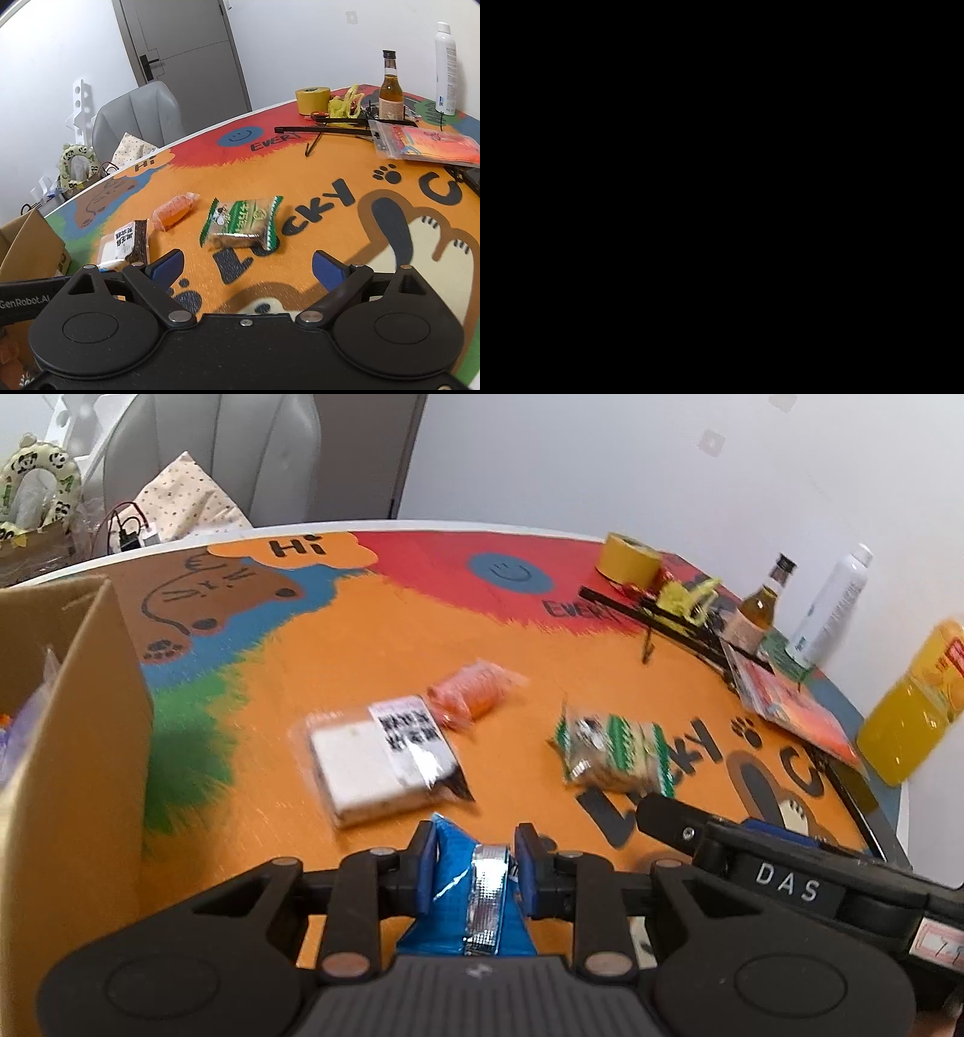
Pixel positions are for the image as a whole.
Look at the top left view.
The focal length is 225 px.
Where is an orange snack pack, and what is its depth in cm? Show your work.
Pixel: (173, 211)
Edges: (153, 225), (198, 194)
Apparent span = √((198 - 153)² + (225 - 194)²) = 55 px
True span ≈ 6.8 cm
Distance = focal length × true span / apparent span = 225 × 6.8 / 55 = 27.8 cm
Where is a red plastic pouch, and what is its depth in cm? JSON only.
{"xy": [426, 144], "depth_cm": 23.6}
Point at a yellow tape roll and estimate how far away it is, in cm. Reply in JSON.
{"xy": [312, 100], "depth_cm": 42.3}
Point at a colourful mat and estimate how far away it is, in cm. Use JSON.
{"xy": [329, 186], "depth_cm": 25.4}
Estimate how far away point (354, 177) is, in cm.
25.4
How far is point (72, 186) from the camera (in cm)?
135.6
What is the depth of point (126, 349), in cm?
3.9
